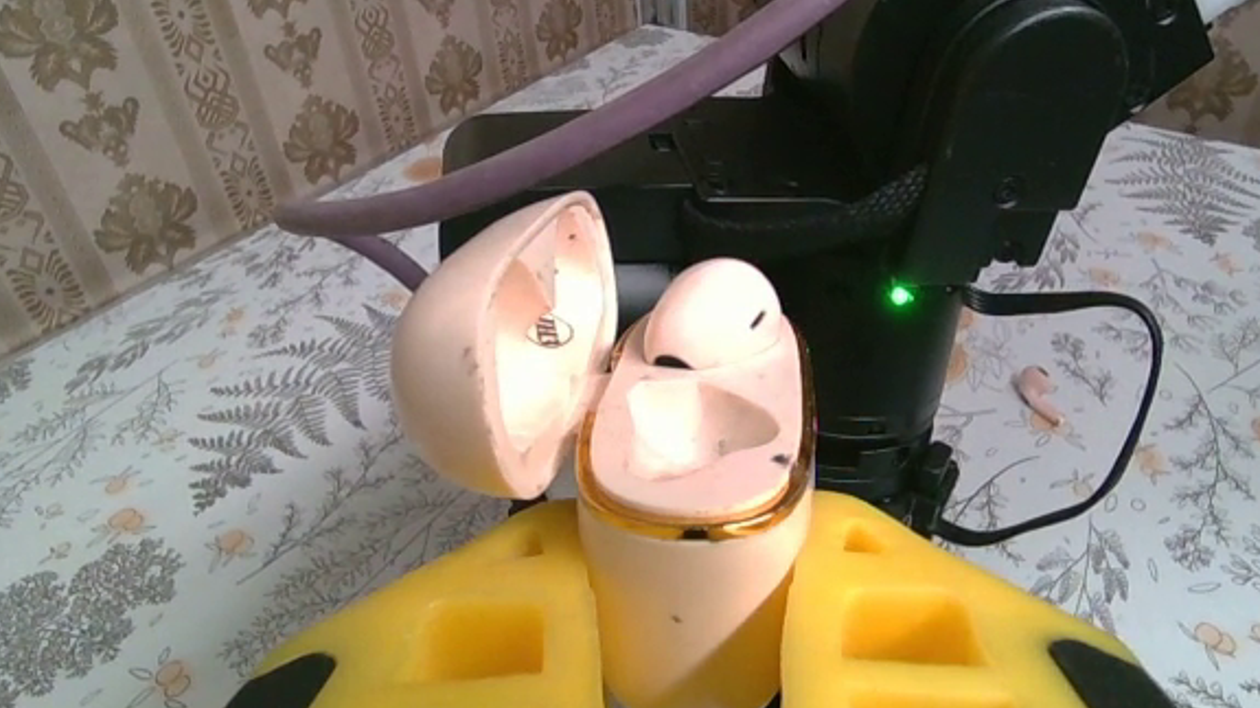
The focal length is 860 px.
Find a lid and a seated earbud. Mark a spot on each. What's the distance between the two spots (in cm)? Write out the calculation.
Lid: pixel (531, 369), depth ≈ 9.1 cm
Seated earbud: pixel (717, 314), depth ≈ 9.5 cm
Difference in the image plane ≈ 2.1 cm
Depth difference = 9.5 - 9.1 = 0.4 cm
Straight-line distance = √(difference in the image plane² + depth difference²) = √(2.1² + 0.4²) = 2.1 cm
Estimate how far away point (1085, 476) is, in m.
0.39
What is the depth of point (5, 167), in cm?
50.3
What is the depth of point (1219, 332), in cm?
46.4
